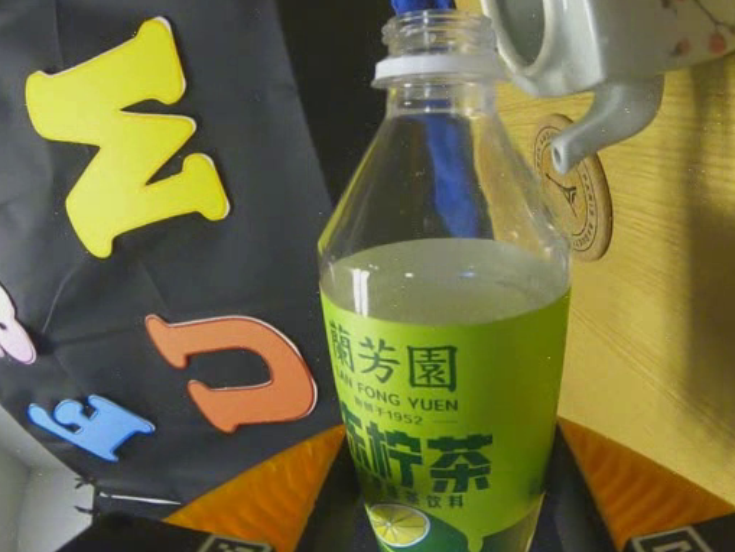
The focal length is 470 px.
**Estimate how far the spot at (220, 377) lies from the spot at (722, 322) in the physical scene. Measure in millimetres.**
Around 882 mm

**Tell me the distance from the viewpoint to the spot at (319, 55). Measure in millimetres.**
Around 631 mm

**Quick one: depth of the spot at (250, 337), in millimetres?**
Around 843 mm

**Figure out whether the spot at (220, 377) or the spot at (722, 322) is nearer the camera.**
The spot at (722, 322)

**How distant is the spot at (319, 55) from the spot at (205, 252), in millimetres?**
Around 412 mm

